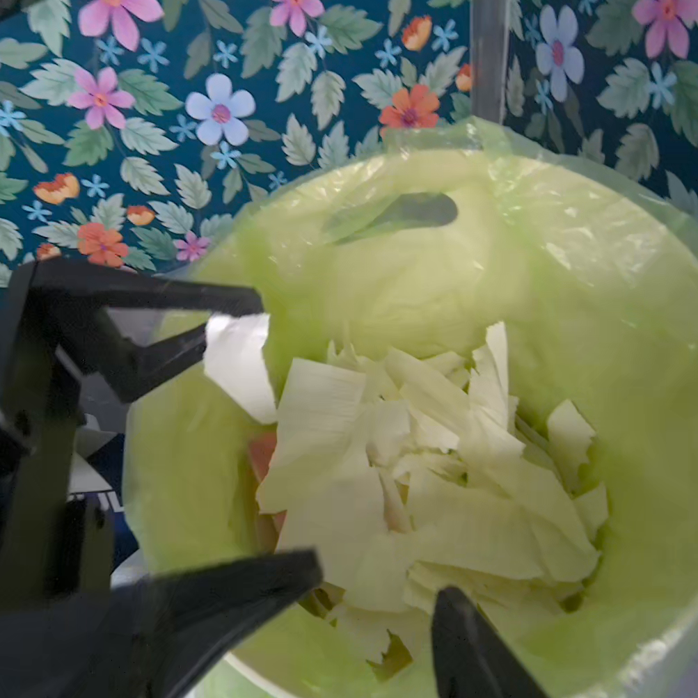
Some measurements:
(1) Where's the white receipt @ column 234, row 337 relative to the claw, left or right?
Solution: Should be left.
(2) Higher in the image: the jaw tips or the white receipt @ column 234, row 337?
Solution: The white receipt @ column 234, row 337 is higher in the image.
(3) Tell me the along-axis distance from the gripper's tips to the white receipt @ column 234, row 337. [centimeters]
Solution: Around 10.0cm forward.
